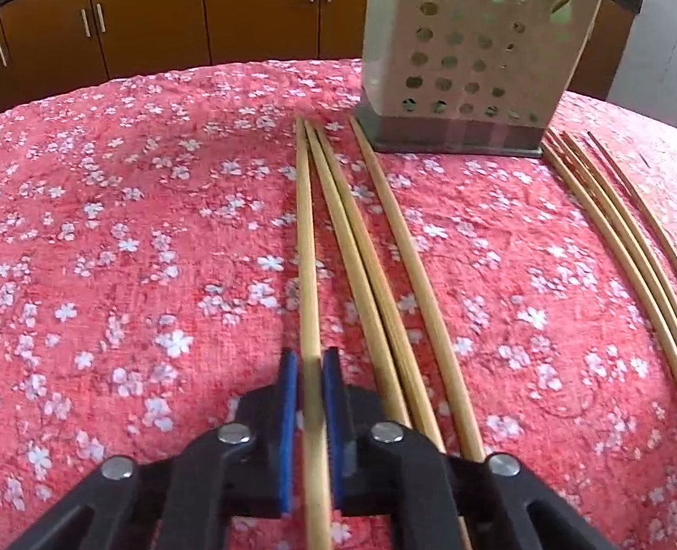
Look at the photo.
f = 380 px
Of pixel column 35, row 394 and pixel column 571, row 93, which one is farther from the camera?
Pixel column 571, row 93
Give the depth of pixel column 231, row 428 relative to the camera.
7.7 cm
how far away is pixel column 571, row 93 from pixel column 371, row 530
44.3 cm
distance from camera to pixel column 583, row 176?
22.1 cm
